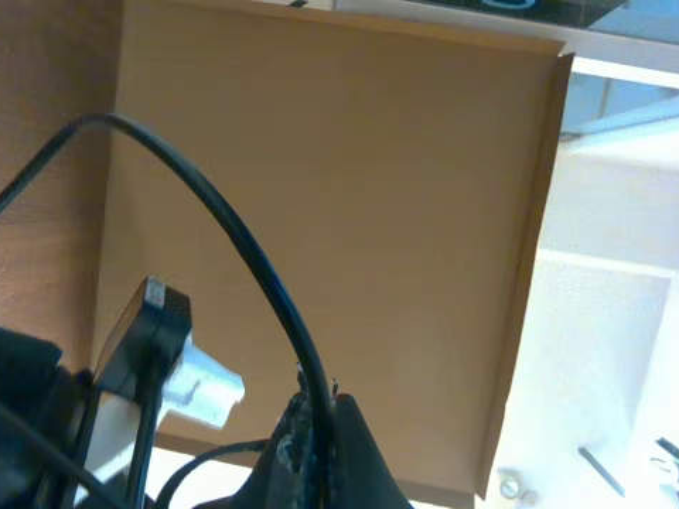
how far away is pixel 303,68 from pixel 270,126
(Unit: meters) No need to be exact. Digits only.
0.12
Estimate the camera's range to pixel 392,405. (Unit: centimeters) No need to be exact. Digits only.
87
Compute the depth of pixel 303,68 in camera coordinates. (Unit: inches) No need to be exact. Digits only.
32
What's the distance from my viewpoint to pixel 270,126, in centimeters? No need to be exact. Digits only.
83
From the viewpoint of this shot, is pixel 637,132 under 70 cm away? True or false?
false
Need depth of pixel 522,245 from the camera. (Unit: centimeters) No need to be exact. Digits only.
84
